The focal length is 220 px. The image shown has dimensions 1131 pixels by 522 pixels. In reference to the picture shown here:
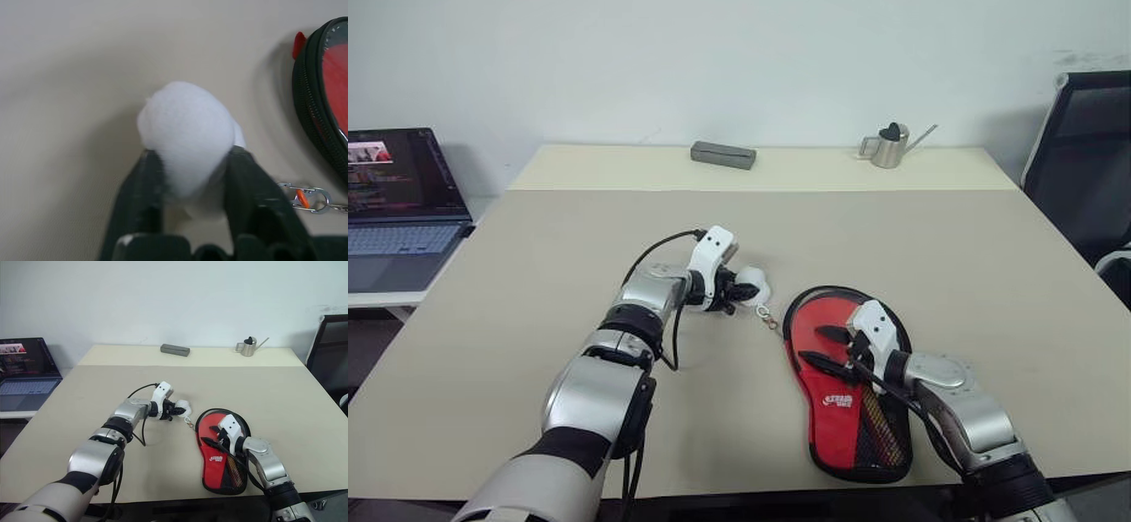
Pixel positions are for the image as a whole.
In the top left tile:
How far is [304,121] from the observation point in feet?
0.471

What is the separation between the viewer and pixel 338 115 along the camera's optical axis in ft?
0.458

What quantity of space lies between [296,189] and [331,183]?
0.029 m

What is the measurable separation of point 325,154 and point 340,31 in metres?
0.107

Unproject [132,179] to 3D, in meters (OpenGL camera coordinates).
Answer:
(-0.013, -0.015, -0.068)

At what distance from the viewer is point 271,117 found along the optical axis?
0.150 metres

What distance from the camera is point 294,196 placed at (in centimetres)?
12.8

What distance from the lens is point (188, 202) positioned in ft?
0.269

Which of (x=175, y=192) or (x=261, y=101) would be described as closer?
(x=175, y=192)

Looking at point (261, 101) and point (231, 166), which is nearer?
point (231, 166)

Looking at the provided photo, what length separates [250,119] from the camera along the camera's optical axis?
0.478 ft

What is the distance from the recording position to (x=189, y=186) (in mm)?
79

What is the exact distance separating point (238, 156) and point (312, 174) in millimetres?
90

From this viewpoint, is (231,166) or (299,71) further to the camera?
(299,71)

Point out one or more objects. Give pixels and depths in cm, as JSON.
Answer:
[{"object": "white charm", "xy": [184, 138], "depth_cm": 7.8}]

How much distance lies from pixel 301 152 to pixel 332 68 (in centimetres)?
7.0

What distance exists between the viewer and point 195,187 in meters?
0.079

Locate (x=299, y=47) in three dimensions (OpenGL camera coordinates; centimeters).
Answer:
(10.2, 6.9, -17.3)
